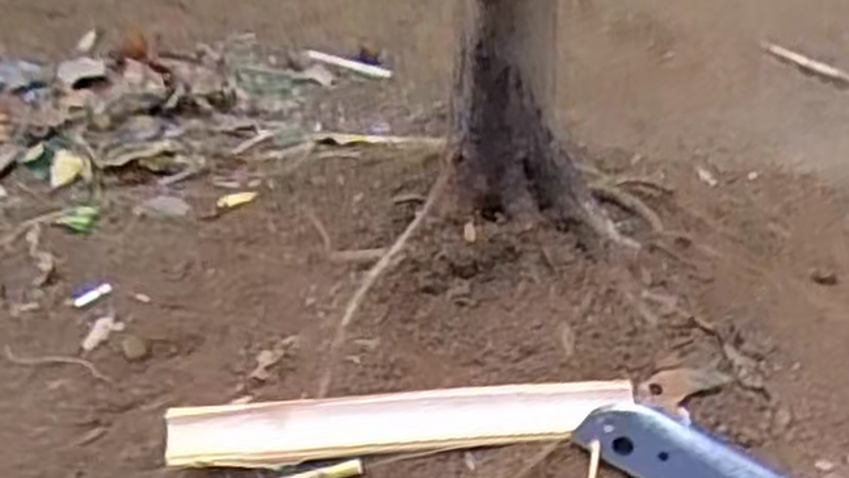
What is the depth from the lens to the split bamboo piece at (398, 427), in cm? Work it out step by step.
Opposite edges: (165, 433), (634, 398)
Physical size across the view ≈ 40.7 cm
Size in pixels = sqrt((634 - 165)^2 + (433 - 398)^2) = 470 px
Focal length ≈ 940 px
Depth = focal length * physical size / size in pixels = 940 * 40.7 / 470 = 81.4 cm
